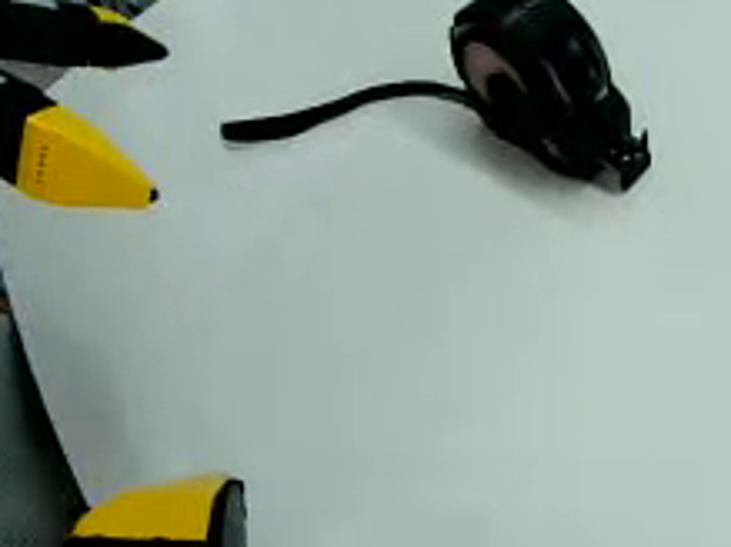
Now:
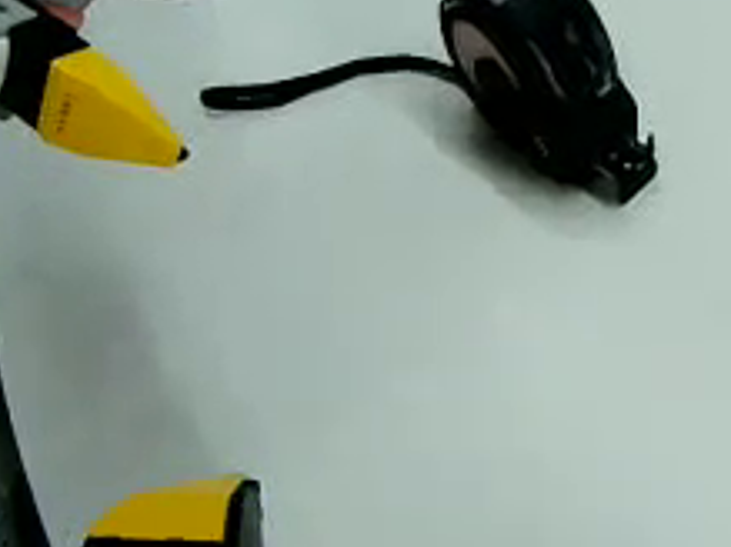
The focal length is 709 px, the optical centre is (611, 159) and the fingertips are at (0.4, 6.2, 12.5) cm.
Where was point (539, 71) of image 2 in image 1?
[547, 80]
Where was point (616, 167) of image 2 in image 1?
[616, 160]
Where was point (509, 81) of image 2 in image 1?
[520, 91]
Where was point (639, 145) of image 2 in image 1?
[634, 139]
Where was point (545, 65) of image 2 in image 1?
[553, 74]
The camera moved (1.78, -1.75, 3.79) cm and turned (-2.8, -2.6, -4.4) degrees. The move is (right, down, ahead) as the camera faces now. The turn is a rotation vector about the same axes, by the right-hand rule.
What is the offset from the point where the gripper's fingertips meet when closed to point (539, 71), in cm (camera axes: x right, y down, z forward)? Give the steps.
Match in image 1: (547, 80)
Lens distortion: small
Without the rotation = (547, 80) rotated by (2.8, 2.6, 4.4) degrees = (587, 42)
Shift in x = 587 - 539 = 48 px
Pixels from centre = 587 - 611 = -24 px
Depth = (focal length * move right - pixels from centre * move ahead) / shift = (709 * 1.78 - (-24) * 3.79) / 48 = (1262.02 - (-90.96)) / 48 = 1352.98 / 48 = 28.2 cm
Right of the camera = (x - centre x) * depth / focal length = (539 - 611) * 28.2 / 709 = -2.9 cm
Down from the camera = (y - centre y) * depth / focal length = (71 - 159) * 28.2 / 709 = -3.5 cm
Offset = (right, down, depth) - fingertips = (-2.9, -3.5, 28.2) - (0.4, 6.2, 12.5) = (-3.3, -9.7, 15.7) cm
Between the fingers? no
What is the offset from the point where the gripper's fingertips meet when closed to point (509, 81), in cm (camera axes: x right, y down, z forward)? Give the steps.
Match in image 1: (520, 91)
Lens distortion: small
Without the rotation = (520, 91) rotated by (2.8, 2.6, 4.4) degrees = (559, 51)
Shift in x = 559 - 509 = 50 px
Pixels from centre = 559 - 611 = -52 px
Depth = (focal length * move right - pixels from centre * move ahead) / shift = (709 * 1.78 - (-52) * 3.79) / 50 = (1262.02 - (-197.08)) / 50 = 1459.1 / 50 = 29.2 cm
Right of the camera = (x - centre x) * depth / focal length = (509 - 611) * 29.2 / 709 = -4.2 cm
Down from the camera = (y - centre y) * depth / focal length = (81 - 159) * 29.2 / 709 = -3.2 cm
Offset = (right, down, depth) - fingertips = (-4.2, -3.2, 29.2) - (0.4, 6.2, 12.5) = (-4.6, -9.4, 16.7) cm
Between the fingers? no
